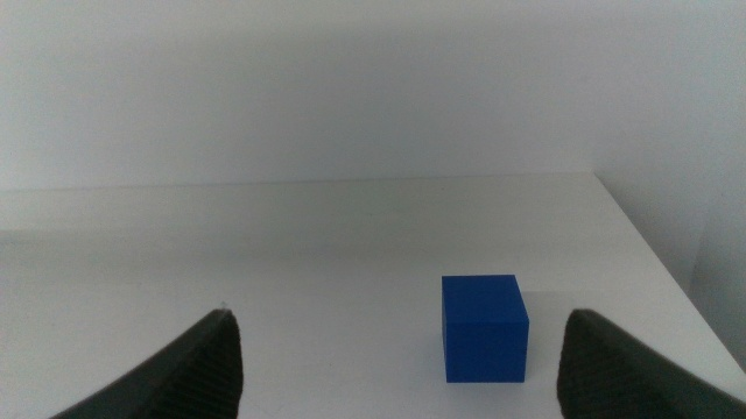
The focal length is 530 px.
Would the gripper still be short of the blue cube after advancing 70 millimeters in the direction it points? Return JSON.
Answer: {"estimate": true}
Say whether the arm needs to shift left or right to align with the blue cube. Return JSON.
Answer: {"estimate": "right"}
